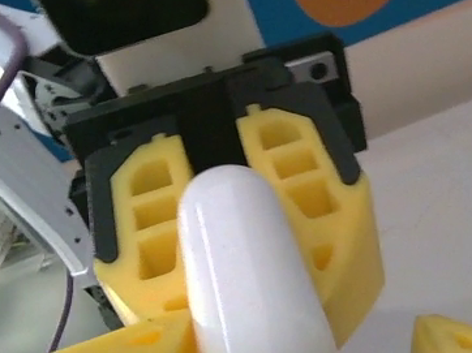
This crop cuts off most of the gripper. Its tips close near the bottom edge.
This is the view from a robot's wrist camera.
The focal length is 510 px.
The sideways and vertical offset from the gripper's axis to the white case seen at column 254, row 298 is 0.9 cm to the left and 1.6 cm up.
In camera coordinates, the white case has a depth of 8.0 cm.
